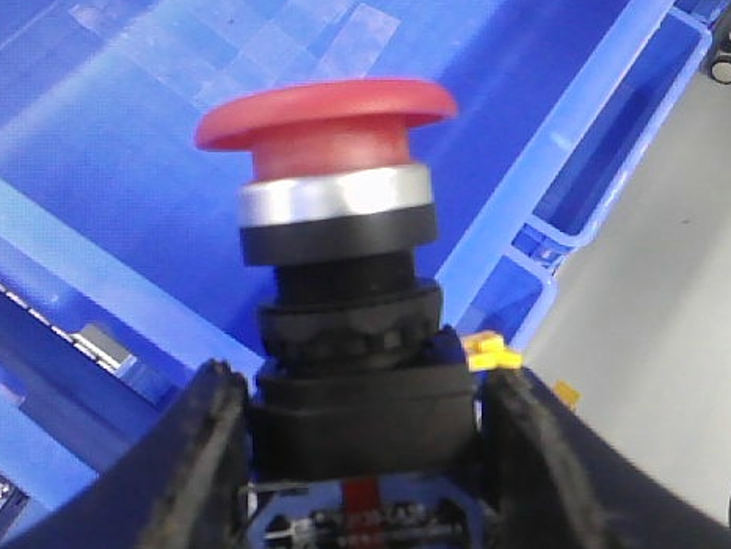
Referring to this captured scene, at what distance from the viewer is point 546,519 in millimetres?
89

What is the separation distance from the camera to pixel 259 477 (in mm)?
113

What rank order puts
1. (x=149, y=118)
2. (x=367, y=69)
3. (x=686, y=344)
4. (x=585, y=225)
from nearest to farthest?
(x=149, y=118) → (x=367, y=69) → (x=585, y=225) → (x=686, y=344)

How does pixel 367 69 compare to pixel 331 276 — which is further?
pixel 367 69

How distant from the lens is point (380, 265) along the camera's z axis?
4.30 inches

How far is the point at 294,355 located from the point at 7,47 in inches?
16.69

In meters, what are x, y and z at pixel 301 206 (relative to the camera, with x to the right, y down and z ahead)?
(-0.009, -0.009, 0.105)

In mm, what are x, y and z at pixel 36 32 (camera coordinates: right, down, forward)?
(-198, -146, 461)

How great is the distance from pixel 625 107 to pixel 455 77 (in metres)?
0.783

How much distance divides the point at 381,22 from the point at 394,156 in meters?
0.426

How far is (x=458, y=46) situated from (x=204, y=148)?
16.75 inches

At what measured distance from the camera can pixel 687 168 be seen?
1.452m

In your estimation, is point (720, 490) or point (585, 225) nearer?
point (585, 225)

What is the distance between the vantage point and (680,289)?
134.7cm

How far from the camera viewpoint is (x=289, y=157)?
0.349ft

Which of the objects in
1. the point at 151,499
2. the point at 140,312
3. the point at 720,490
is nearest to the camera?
the point at 151,499

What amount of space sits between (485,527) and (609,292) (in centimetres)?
129.4

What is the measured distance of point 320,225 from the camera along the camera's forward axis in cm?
10.5

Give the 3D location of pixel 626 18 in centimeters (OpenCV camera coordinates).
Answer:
(11.1, -10.9, 32.6)

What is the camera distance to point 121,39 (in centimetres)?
47.0

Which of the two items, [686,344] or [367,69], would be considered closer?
[367,69]

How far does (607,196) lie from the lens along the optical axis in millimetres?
980
